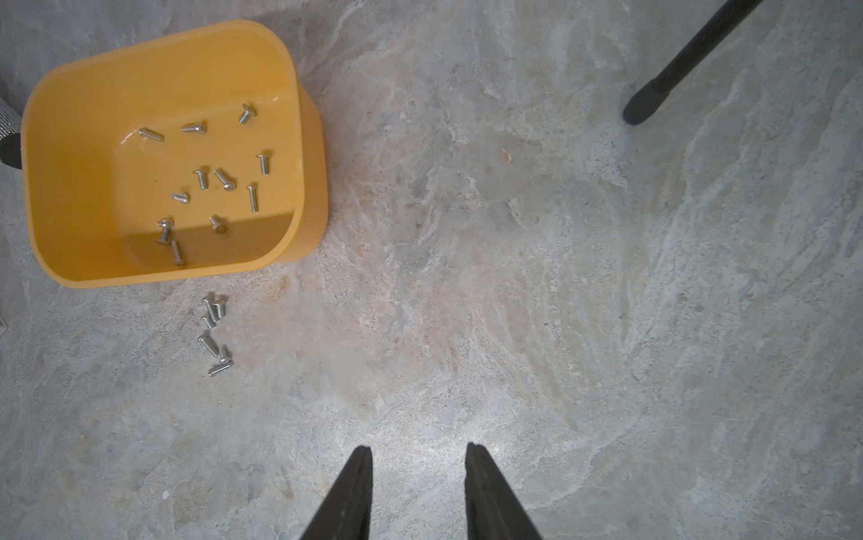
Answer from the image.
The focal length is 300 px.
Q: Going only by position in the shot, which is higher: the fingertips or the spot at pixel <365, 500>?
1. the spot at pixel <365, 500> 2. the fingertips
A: 2. the fingertips
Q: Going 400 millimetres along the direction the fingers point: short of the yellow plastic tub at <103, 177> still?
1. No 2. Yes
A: 1. No
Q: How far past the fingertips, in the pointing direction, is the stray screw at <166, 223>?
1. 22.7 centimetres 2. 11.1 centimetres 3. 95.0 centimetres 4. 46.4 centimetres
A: 1. 22.7 centimetres
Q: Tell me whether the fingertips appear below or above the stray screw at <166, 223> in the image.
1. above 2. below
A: 2. below
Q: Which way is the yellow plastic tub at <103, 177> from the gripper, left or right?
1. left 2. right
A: 1. left
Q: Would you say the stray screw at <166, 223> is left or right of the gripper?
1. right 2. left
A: 2. left
